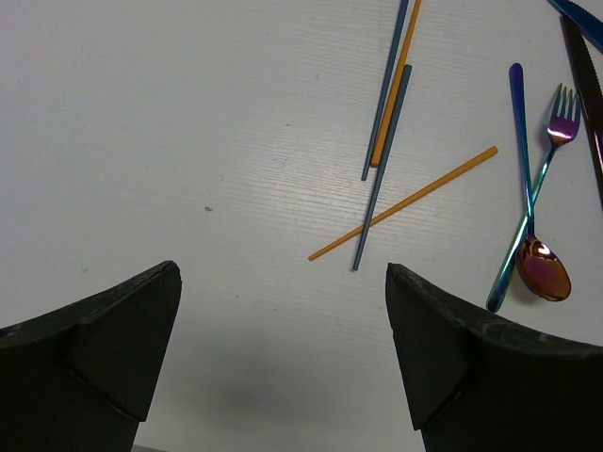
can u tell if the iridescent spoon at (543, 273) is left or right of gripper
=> Right.
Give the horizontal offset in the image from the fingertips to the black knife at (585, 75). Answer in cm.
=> 26.1 cm right.
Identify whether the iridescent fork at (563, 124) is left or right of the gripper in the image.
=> Right.
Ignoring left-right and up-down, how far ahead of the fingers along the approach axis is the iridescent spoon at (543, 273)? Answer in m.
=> 0.074 m.
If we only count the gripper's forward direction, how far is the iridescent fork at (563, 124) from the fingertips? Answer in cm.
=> 18.3 cm.
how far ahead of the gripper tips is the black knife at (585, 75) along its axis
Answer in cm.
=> 23.0 cm.
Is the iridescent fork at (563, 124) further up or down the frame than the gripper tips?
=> Up.
